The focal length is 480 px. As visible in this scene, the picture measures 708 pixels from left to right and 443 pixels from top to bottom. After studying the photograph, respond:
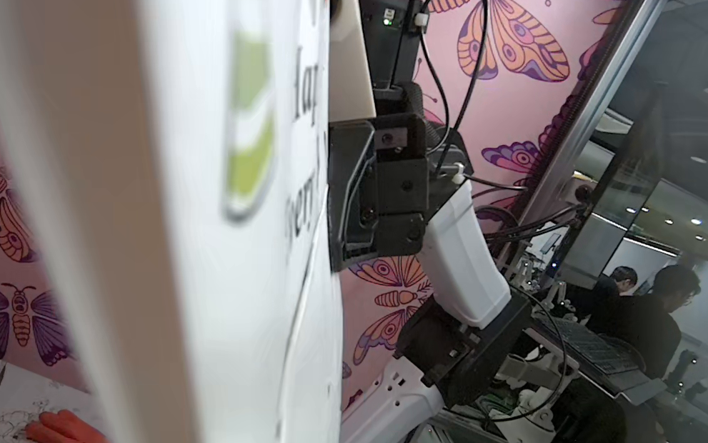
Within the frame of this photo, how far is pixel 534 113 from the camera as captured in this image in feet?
2.48

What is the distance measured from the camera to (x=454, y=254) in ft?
1.46

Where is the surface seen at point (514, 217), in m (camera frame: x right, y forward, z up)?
(0.227, 0.765, 0.001)

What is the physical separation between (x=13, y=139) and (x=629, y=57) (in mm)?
815

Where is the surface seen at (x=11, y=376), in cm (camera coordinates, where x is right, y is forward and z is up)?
(-50.6, 62.0, -21.3)

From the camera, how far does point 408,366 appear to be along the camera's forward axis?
1.720 feet

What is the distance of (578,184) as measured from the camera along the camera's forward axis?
0.75 m

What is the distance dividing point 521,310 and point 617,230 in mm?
266

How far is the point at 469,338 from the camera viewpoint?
0.50 m

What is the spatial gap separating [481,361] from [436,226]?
0.16 m

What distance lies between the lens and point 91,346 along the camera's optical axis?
0.158ft

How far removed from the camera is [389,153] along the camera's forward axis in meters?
0.27

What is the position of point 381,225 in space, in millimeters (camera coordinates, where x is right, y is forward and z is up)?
(12, 274, -3)

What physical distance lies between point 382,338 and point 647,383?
16.09 inches

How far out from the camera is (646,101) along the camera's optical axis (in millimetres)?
603

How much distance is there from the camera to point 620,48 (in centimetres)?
73.0
